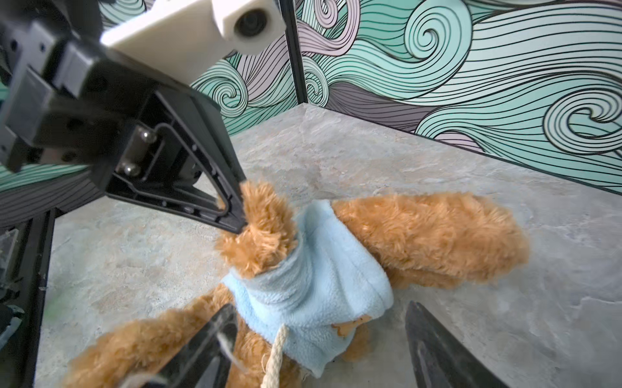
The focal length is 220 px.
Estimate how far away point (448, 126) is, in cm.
51.1
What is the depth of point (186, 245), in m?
0.37
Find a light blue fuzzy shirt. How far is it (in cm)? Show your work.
Pixel: (329, 286)
Endpoints: (261, 335), (365, 248)
Size in pixels = sqrt((365 - 261)**2 + (335 - 248)**2) = 136 px
True size ~ 8.6 cm
Depth = focal length * true size / size in pixels = 220 * 8.6 / 136 = 13.9 cm
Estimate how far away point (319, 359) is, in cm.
15.1
